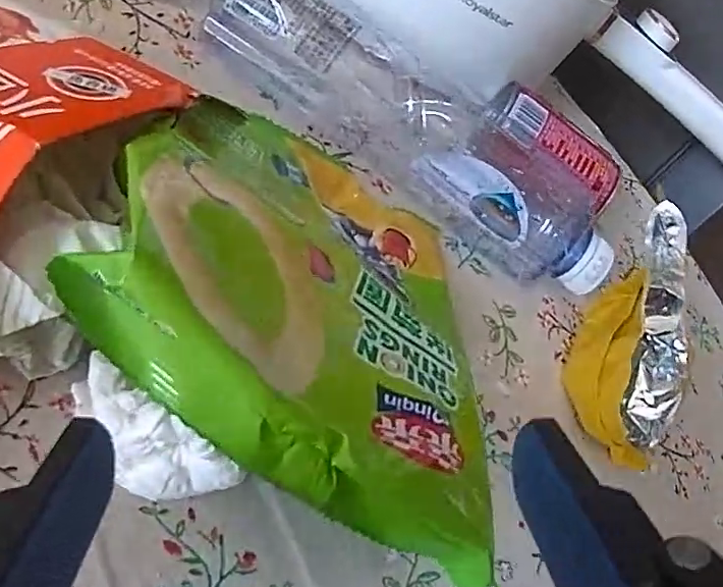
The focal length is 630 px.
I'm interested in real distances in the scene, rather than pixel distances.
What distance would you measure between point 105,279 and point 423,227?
0.198 metres

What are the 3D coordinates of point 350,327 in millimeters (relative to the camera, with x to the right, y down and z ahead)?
(-3, 10, 180)

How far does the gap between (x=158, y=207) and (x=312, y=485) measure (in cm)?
7.0

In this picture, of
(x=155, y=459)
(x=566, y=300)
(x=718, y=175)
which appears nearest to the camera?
(x=155, y=459)

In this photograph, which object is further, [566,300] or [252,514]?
[566,300]

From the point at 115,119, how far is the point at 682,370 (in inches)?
9.62

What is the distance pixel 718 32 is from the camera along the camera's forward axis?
507 mm

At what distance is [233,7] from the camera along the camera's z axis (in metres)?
0.253

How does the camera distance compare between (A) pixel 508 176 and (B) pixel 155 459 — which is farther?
(A) pixel 508 176

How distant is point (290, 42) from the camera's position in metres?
0.257

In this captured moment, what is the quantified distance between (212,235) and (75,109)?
0.050m

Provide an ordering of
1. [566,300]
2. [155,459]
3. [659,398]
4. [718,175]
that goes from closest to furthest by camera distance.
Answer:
[155,459]
[659,398]
[566,300]
[718,175]

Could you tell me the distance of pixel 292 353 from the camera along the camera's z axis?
5.87 inches

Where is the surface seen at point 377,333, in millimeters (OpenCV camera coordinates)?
(5, 12, 190)

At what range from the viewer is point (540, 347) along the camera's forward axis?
29.7cm

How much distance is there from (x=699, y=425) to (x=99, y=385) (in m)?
0.337

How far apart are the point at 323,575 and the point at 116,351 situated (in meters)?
0.107

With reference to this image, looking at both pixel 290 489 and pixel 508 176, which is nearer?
pixel 290 489

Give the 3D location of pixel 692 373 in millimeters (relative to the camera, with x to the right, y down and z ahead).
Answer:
(217, 54, 367)

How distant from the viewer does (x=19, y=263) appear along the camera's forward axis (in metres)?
0.134

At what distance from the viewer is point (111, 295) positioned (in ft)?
0.372

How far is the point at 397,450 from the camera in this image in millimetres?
154

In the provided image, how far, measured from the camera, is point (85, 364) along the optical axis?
0.179 meters
